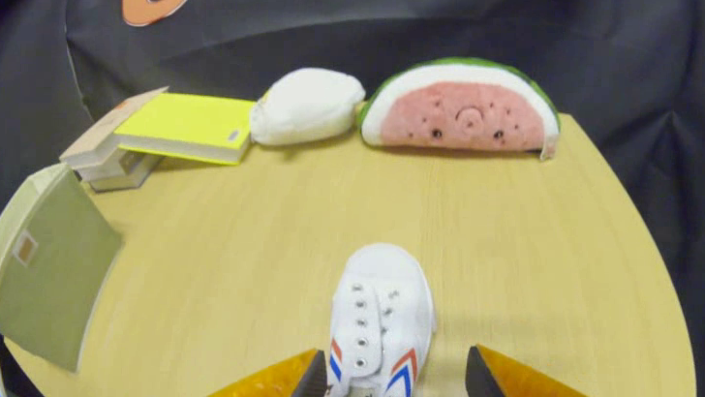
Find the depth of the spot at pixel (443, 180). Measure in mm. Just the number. 370
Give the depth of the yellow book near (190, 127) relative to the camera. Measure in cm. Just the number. 48
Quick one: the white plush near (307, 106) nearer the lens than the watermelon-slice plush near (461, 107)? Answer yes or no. no
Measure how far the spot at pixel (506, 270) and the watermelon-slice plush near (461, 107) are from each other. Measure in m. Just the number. 0.24
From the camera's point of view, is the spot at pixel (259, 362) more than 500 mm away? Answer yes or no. no
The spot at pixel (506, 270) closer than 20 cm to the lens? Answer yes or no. no
